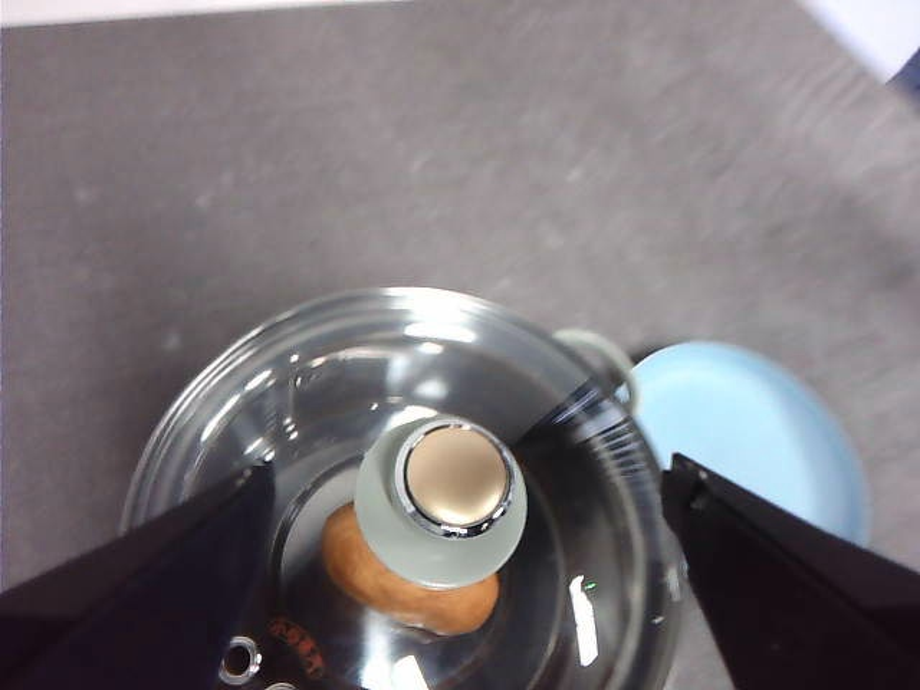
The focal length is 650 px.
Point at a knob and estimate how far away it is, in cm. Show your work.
Location: (457, 482)
Edge pixels: (440, 416), (440, 588)
Size in the image = 588 - 416 = 172 px
Real size ≈ 6.4 cm
Depth = focal length · real size / size in the image = 650 · 6.4 / 172 = 24.2 cm
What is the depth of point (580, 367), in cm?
34.6
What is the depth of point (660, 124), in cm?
69.3
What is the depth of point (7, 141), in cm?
50.5
